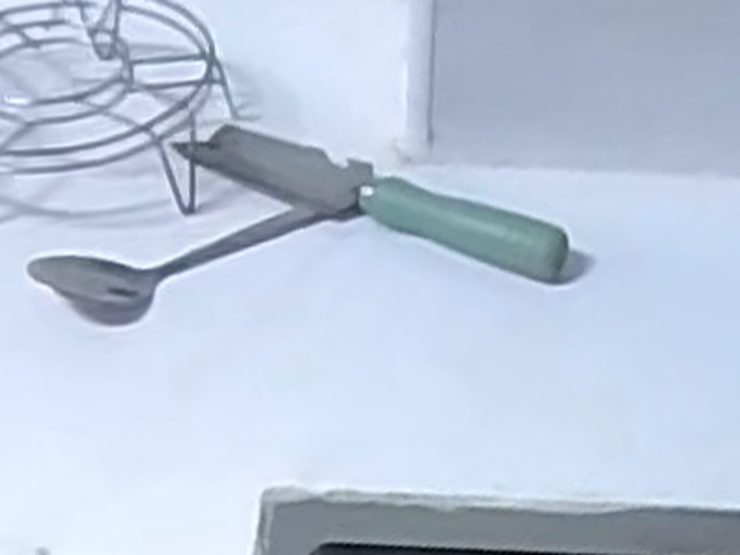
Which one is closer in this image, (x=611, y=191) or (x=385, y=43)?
(x=611, y=191)

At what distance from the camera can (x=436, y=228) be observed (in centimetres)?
66.2

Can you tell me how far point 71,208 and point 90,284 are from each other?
0.247 ft

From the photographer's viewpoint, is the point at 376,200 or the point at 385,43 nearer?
the point at 376,200

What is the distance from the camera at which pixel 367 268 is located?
2.274ft

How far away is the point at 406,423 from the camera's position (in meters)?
0.76

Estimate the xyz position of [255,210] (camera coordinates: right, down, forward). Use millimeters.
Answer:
(-55, -32, 683)

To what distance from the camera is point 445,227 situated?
2.166 feet

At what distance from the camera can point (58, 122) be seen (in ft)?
2.17

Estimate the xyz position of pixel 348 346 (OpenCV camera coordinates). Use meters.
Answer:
(-0.011, 0.035, 0.735)

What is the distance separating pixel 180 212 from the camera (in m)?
0.68

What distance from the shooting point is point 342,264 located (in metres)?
0.69

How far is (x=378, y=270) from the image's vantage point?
692 mm

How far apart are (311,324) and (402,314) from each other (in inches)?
1.81

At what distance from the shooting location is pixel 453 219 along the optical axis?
65.7 centimetres

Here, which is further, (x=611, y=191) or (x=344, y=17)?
(x=344, y=17)

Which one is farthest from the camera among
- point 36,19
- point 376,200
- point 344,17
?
point 344,17

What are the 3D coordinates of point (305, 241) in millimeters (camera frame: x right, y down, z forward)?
(-31, -17, 684)

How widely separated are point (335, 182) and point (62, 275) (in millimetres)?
144

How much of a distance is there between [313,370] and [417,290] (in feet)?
0.27

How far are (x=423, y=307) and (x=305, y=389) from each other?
3.61 inches

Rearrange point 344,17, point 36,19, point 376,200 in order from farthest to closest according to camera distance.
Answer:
point 344,17 > point 36,19 > point 376,200

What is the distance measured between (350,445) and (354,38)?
272mm
